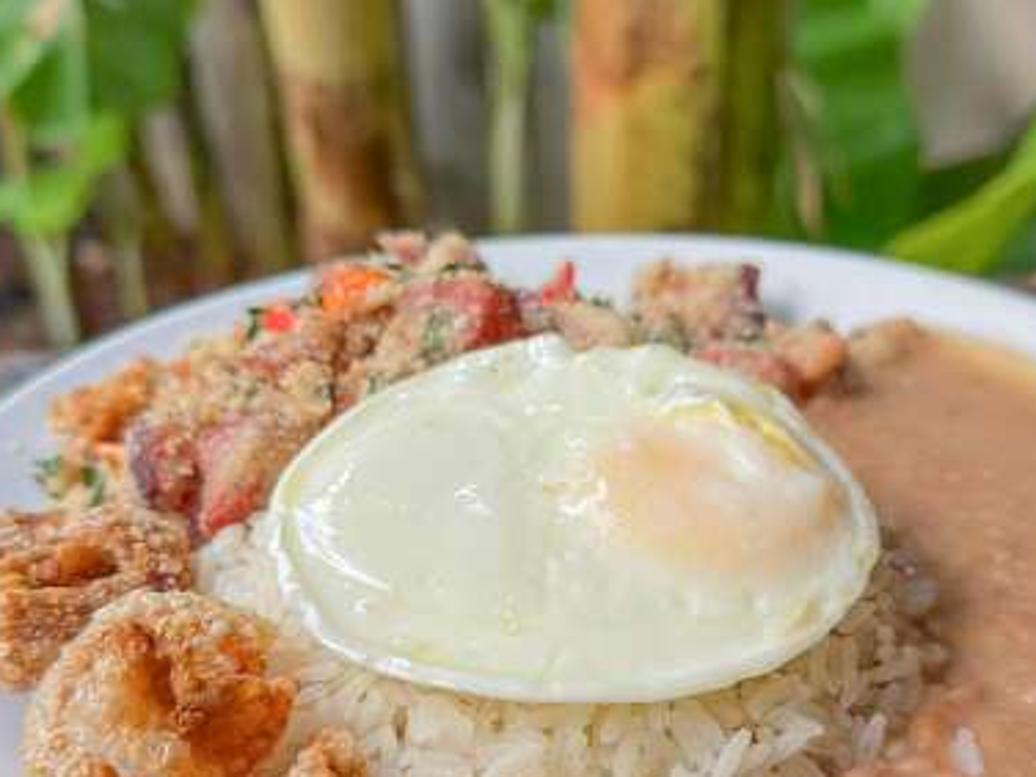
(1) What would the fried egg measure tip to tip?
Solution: 10.4 cm.
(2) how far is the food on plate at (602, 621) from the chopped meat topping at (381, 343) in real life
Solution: Straight line: 11.1 cm.
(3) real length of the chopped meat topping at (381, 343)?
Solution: Best guess, 15.4 cm.
